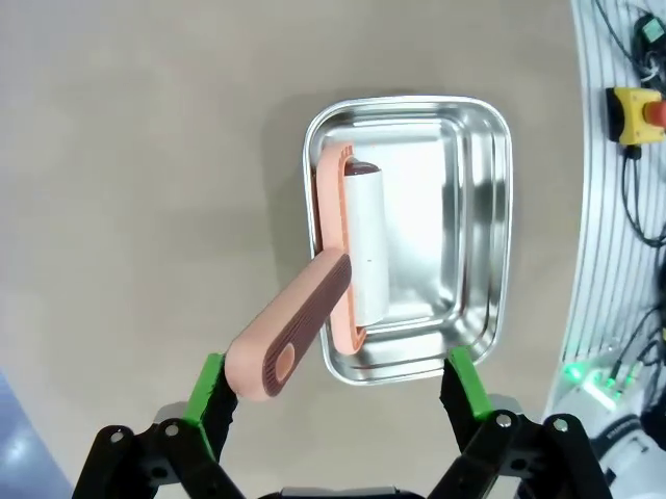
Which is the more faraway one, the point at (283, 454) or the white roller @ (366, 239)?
the point at (283, 454)
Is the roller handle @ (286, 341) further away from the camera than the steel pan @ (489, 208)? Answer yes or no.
no
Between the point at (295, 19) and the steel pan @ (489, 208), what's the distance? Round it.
19cm
